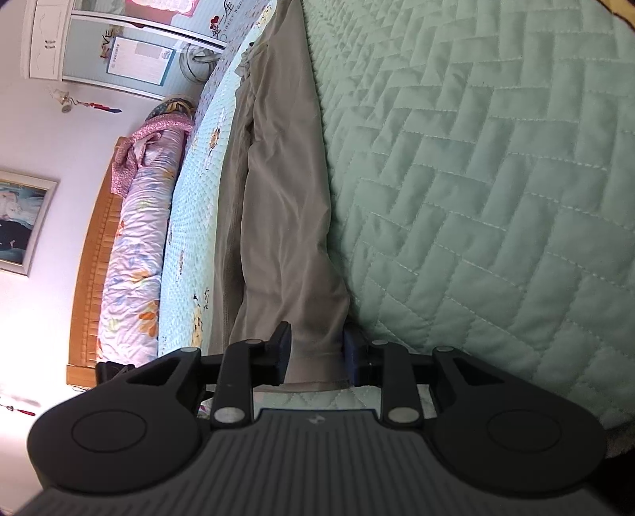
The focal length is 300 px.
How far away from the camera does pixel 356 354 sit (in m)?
0.10

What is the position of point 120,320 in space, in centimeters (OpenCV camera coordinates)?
(-84.9, 25.7, 104.3)

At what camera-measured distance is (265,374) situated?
0.09 meters

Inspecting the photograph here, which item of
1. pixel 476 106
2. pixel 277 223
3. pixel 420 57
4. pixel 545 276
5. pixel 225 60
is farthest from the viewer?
pixel 225 60

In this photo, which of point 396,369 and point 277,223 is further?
point 277,223

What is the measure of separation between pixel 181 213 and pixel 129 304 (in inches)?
19.53

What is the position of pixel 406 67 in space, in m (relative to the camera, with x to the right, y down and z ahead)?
(0.049, -0.110, 0.138)

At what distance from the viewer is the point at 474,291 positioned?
0.10 metres

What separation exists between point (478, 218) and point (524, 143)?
1.34 inches

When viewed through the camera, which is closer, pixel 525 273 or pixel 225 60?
pixel 525 273

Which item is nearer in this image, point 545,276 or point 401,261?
point 545,276

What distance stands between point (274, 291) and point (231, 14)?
2551 millimetres

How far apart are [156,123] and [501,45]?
5.793 ft

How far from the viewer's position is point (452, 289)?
0.10 meters

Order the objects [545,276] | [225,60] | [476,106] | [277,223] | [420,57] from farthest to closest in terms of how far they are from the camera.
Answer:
[225,60]
[277,223]
[420,57]
[476,106]
[545,276]

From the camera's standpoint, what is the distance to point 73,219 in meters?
1.52

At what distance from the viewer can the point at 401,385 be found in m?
0.07

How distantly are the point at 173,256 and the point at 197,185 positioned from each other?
0.32 meters

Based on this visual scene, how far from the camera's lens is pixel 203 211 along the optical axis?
555 mm

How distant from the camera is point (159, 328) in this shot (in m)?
1.03

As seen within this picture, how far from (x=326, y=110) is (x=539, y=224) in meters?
0.18

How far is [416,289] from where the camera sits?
118mm

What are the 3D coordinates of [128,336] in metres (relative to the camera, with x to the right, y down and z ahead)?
(-0.797, 0.316, 1.025)
